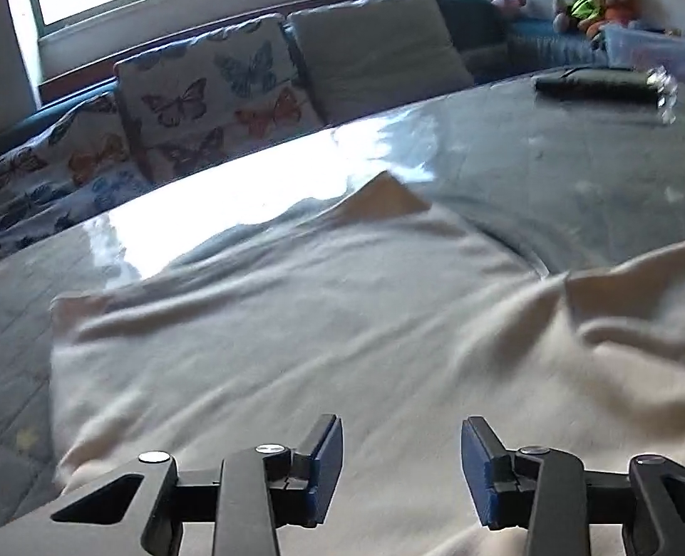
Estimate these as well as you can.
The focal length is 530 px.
In terms of depth, which comes first from the camera: the point at x=109, y=431 or the point at x=394, y=24?
the point at x=109, y=431
From the camera's viewpoint, is the point at x=401, y=544 closer in than the point at x=73, y=128?
yes
depth from camera for the point at x=189, y=142
approx. 168.1 cm
Give me the depth of the point at x=246, y=236.
approx. 41.5 cm
distance from camera to the point at x=394, y=404?
approx. 23.4 cm
How much is the distance from the point at x=189, y=142 to the point at x=246, y=236?
approx. 140.5 cm
